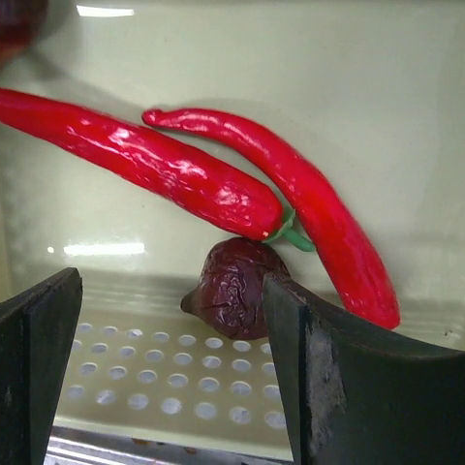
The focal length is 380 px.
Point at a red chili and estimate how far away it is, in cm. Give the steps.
Location: (171, 169)
Opposite edges: (100, 166), (121, 121)
Size in pixels = √((121 - 100)² + (166 - 121)²) = 50 px
Actual size ≈ 2.4 cm
Depth = focal length · actual size / size in pixels = 380 · 2.4 / 50 = 18.2 cm
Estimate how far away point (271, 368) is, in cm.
18.7
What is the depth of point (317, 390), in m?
0.09
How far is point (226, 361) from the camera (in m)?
0.19
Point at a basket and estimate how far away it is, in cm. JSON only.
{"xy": [376, 86], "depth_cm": 17.6}
